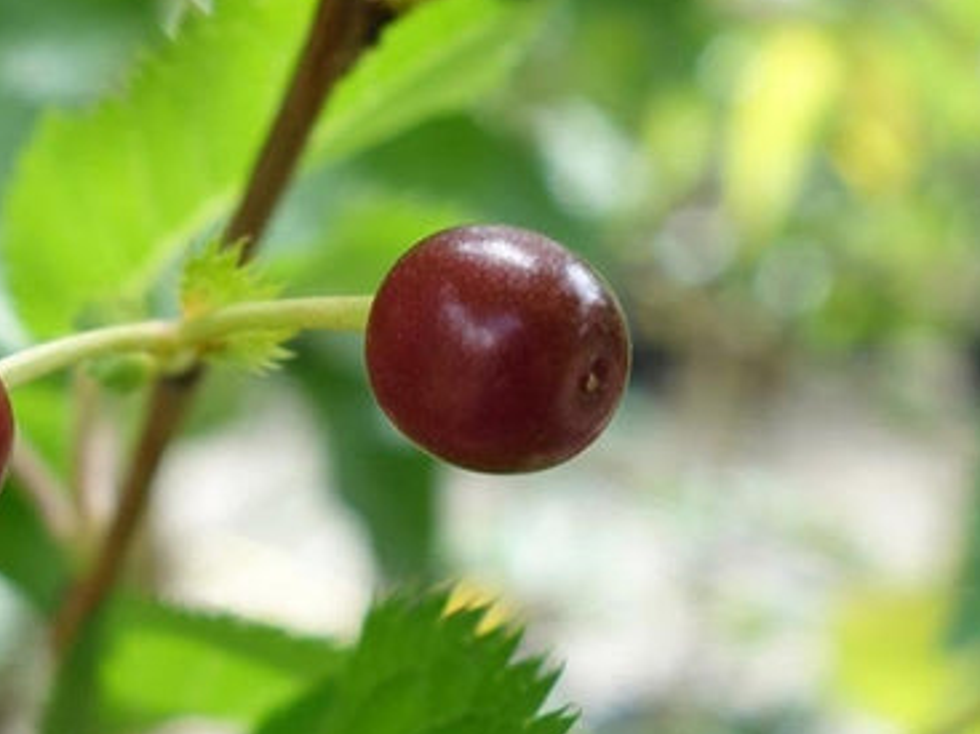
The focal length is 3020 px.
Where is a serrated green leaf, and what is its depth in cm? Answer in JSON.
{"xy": [212, 137], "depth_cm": 19.3}
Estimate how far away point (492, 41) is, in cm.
18.8
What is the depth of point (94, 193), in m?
0.193
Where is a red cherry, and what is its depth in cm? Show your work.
Location: (495, 348)
Edge pixels: (372, 300), (620, 399)
Size in the image = √((620 − 372)² + (399 − 300)²) = 267 px
True size ≈ 1.2 cm
Distance from the camera = focal length × true size ÷ size in the image = 3020 × 1.2 ÷ 267 = 13.6 cm
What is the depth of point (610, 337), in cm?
14.1
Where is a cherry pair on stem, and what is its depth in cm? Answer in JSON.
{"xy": [431, 369], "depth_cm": 13.9}
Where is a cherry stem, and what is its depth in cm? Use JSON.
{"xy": [185, 334], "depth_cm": 15.8}
